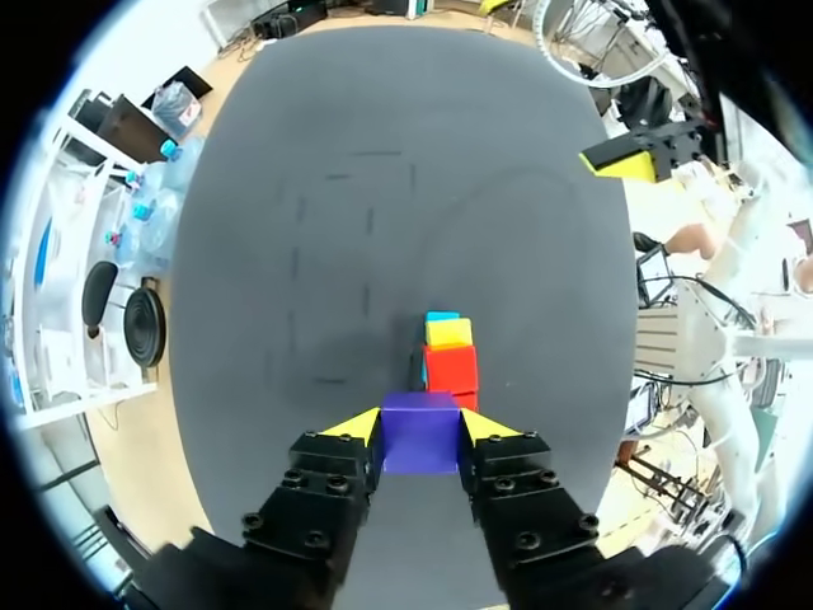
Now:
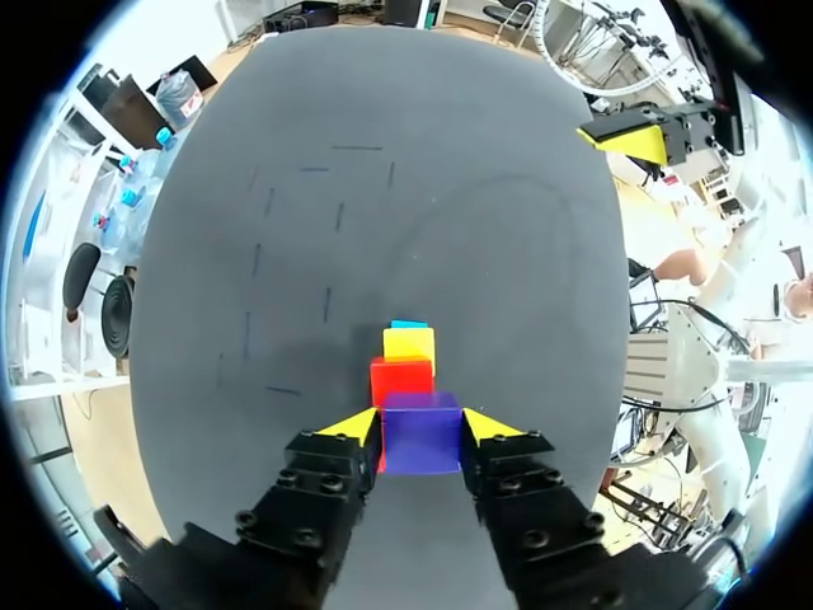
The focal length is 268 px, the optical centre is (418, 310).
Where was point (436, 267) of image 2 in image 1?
[462, 260]
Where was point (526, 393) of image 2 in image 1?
[547, 369]
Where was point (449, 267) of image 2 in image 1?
[473, 260]
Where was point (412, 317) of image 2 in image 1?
[445, 307]
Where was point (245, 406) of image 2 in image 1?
[294, 399]
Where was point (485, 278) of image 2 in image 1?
[506, 268]
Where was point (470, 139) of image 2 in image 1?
[482, 136]
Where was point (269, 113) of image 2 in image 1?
[285, 121]
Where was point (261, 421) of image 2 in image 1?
[309, 412]
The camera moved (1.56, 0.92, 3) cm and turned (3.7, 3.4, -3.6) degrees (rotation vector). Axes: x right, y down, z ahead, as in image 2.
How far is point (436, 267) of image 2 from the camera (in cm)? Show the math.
In image 1: (462, 260)
Lens distortion: small
Corrected for the turn = (462, 260) rotated by (-3.7, -3.4, 3.6) degrees = (448, 280)
Disparity in y = 280 - 267 = 13 px
Pixels from centre = 280 - 310 = -30 px
Depth = (focal length * move down - pixels from centre * move ahead) / disparity = (268 * 0.92 - (-30) * 3) / 13 = (246.56 - (-90)) / 13 = 336.56 / 13 = 25.9 cm
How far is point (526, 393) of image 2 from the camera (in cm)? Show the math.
In image 1: (547, 369)
Lens distortion: too large to triangulate
Estimated depth ≈ 26.0 cm
